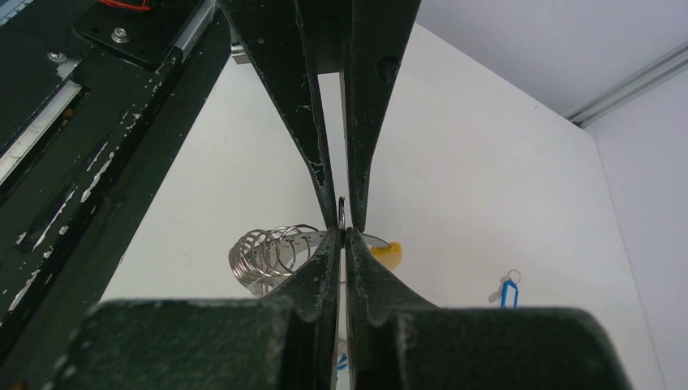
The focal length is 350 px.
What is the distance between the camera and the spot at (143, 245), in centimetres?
Its depth is about 26.5 centimetres.
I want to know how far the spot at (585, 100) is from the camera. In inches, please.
About 29.4 inches from the camera.
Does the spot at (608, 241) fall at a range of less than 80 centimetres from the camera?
Yes.
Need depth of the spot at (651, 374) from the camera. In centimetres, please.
It's roughly 48.6 centimetres from the lens.
